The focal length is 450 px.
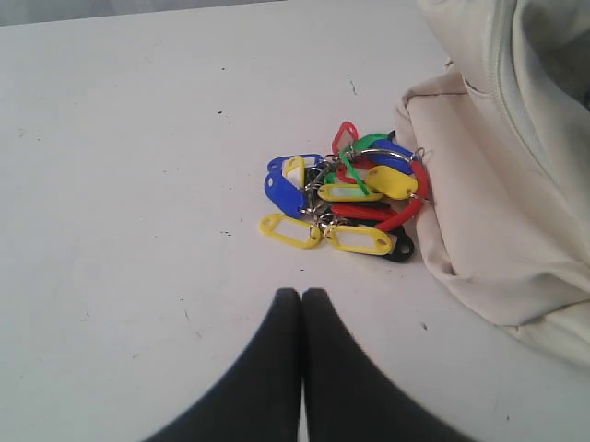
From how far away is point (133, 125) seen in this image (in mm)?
438

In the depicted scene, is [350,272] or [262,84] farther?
[262,84]

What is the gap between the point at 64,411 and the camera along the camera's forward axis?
0.235 meters

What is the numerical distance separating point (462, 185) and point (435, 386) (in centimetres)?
12.7

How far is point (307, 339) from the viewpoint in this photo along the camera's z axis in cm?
9.0

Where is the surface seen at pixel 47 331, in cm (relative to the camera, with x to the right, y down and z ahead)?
(-14.6, 7.8, 27.2)

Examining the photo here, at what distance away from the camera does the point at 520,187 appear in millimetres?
283

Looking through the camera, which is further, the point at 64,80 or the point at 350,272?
the point at 64,80

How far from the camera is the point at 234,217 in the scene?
33.6cm

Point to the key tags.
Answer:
(347, 199)

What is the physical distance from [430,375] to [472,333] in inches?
1.44

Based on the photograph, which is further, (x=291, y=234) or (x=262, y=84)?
(x=262, y=84)

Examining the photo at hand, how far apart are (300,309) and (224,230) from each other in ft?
0.757

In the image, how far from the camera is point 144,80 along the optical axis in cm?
50.5

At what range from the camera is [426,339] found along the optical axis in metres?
0.255

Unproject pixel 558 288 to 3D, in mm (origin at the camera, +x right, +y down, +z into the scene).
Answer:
(129, 43, 223)

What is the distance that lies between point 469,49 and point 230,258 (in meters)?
0.190

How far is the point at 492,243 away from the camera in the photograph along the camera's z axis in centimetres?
25.8
